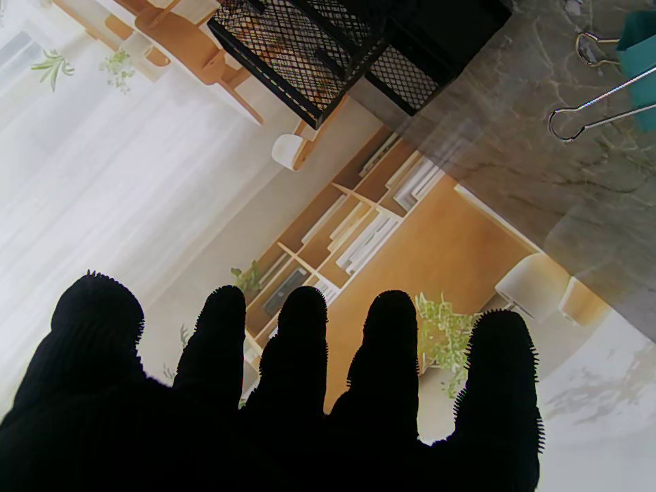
> Is the distance from the camera to pixel column 475, row 77 smaller than the distance from the camera to pixel column 296, row 220?
Yes
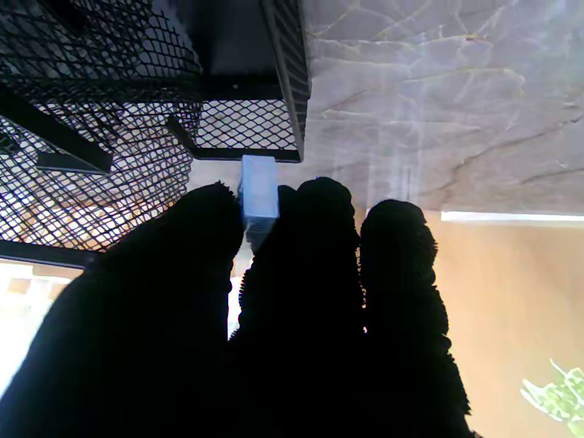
> Is the distance from the camera to pixel column 80, row 350 smaller than the distance from the camera to pixel column 384, row 123?
Yes
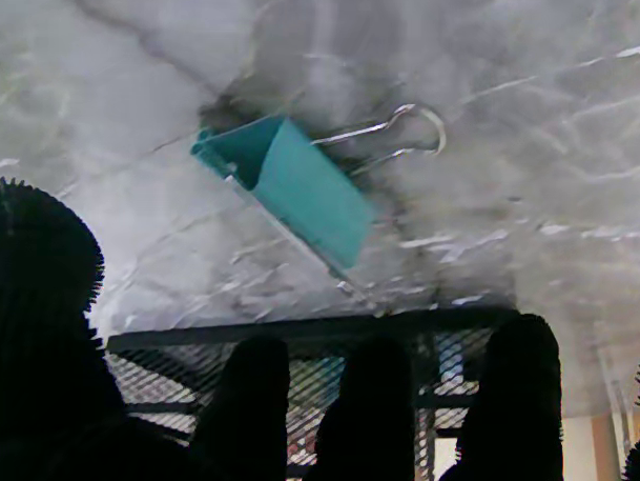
> Is the distance from the camera to pixel column 171, row 14 smaller than the distance from the camera to pixel column 508, row 132?
Yes
